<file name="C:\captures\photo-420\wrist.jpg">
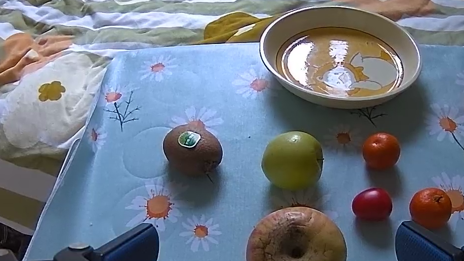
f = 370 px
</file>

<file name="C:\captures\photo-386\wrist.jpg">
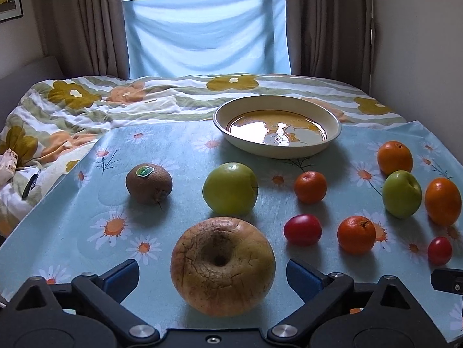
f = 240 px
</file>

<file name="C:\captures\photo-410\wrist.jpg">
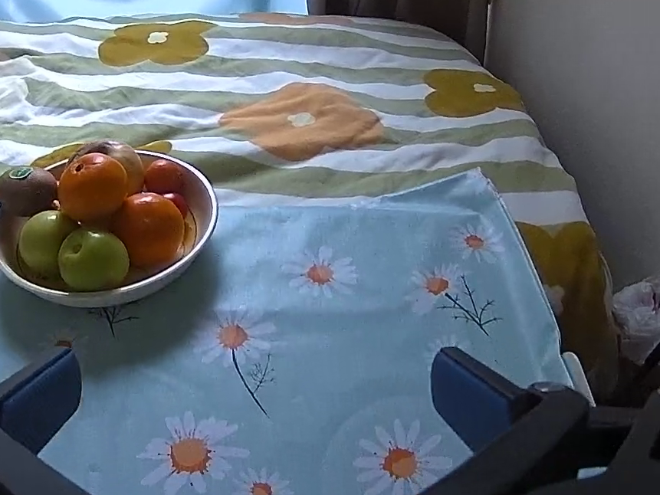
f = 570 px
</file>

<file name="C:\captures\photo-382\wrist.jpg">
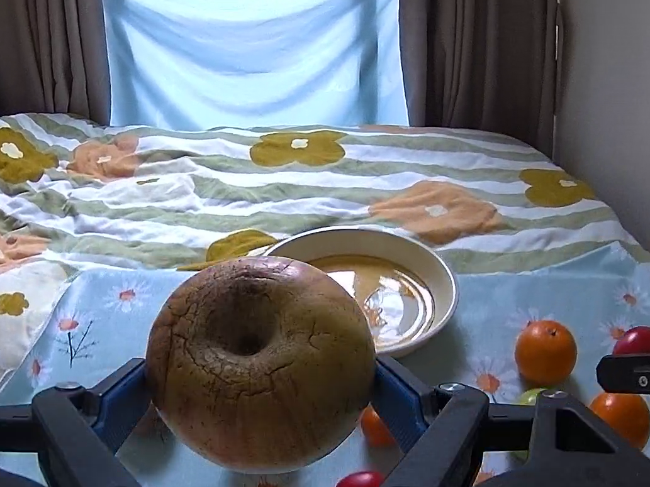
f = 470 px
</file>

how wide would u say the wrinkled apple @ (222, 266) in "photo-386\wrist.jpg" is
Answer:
69 mm.
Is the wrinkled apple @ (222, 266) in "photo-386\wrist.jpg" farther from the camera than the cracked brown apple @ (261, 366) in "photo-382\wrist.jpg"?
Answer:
Yes.
